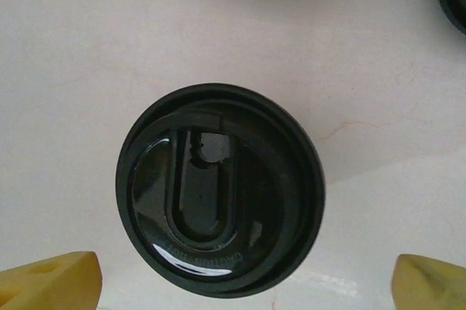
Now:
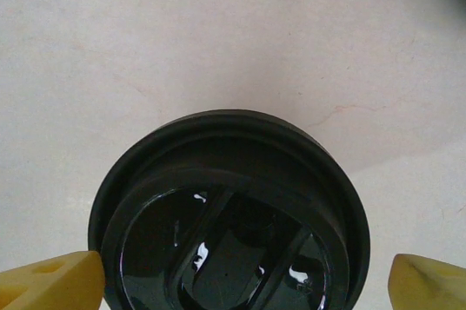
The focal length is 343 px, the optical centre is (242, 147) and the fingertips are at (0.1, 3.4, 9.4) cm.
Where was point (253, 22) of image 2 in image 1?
[270, 51]
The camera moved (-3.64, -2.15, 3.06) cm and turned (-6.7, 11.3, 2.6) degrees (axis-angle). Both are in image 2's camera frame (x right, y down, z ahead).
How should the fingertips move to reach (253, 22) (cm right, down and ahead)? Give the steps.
Match in image 1: (270, 51)
Lens distortion: small
Corrected for the turn = (270, 51) rotated by (6.7, -11.3, -2.6) degrees = (196, 6)
Disparity in x = 196 - 253 = -57 px
Pixels from centre = 196 - 242 = -46 px
Depth = (focal length * move right - pixels from centre * move ahead) / disparity = (343 * (-3.64) - (-46) * 3.06) / (-57) = (-1248.52 - (-140.76)) / (-57) = -1107.76 / (-57) = 19.4 cm
Right of the camera = (x - centre x) * depth / focal length = (253 - 242) * 19.4 / 343 = 0.6 cm
Down from the camera = (y - centre y) * depth / focal length = (22 - 147) * 19.4 / 343 = -7.1 cm
Offset = (right, down, depth) - fingertips = (0.6, -7.1, 19.4) - (0.1, 3.4, 9.4) = (0.5, -10.5, 10.0) cm
Is that point where the fingertips would close? no
